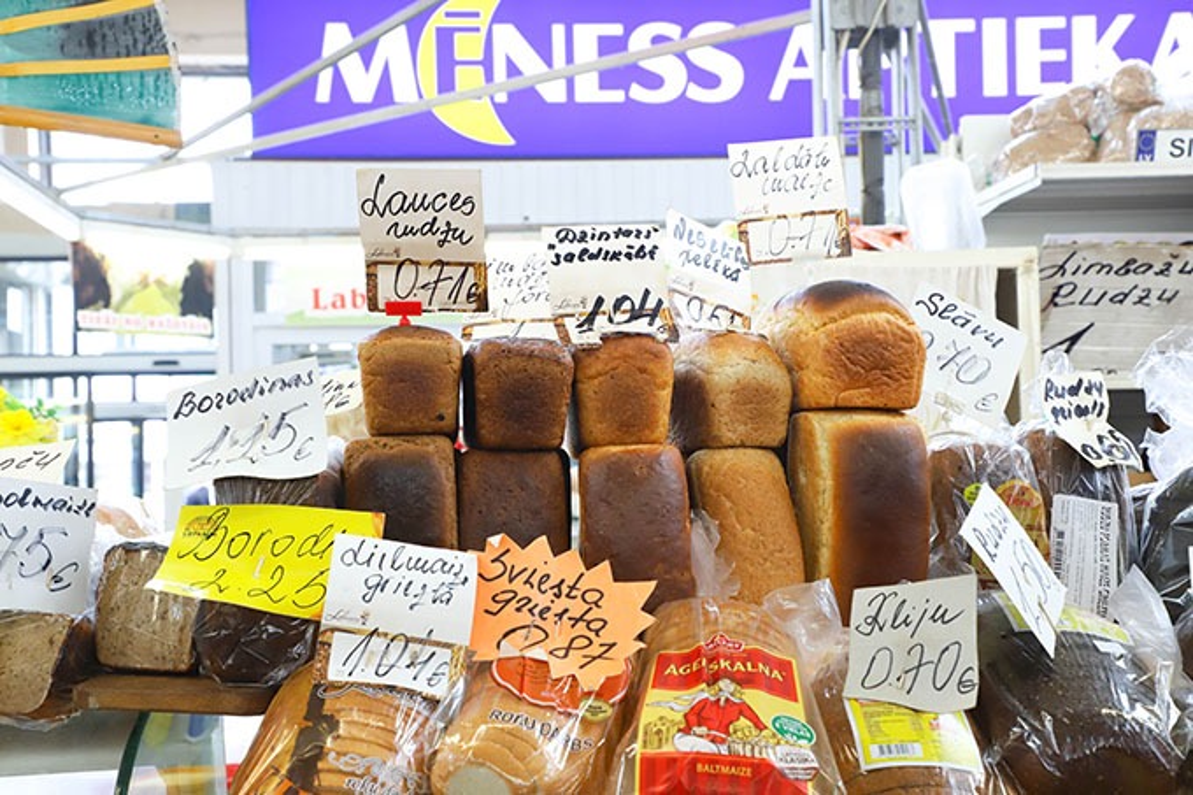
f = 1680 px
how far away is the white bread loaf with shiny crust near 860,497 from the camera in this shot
1.54 meters
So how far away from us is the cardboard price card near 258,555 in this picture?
1.42 meters
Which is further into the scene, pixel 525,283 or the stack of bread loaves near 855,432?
Pixel 525,283
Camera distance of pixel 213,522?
1.45 meters
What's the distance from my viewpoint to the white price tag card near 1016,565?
1.43 meters
